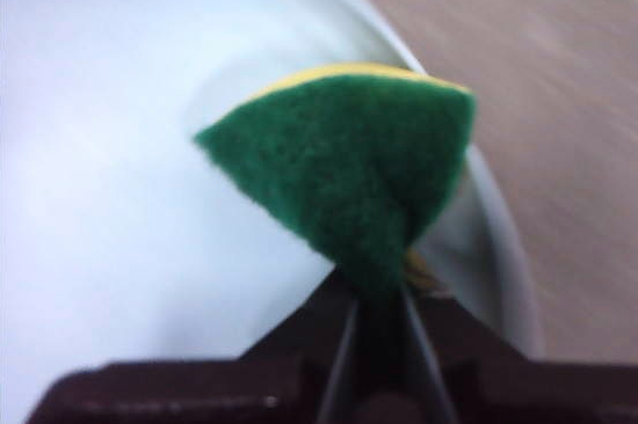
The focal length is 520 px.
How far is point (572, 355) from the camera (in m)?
0.273
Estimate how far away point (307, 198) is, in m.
0.103
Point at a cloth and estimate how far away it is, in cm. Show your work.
Position in the image: (347, 167)
Edges: (285, 226), (411, 73)
Size in the image = sqrt((411 - 285)^2 + (226 - 73)^2) = 198 px
Actual size: about 4.3 cm
Depth = focal length * actual size / size in the image = 520 * 4.3 / 198 = 11.3 cm
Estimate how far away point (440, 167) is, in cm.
11.1
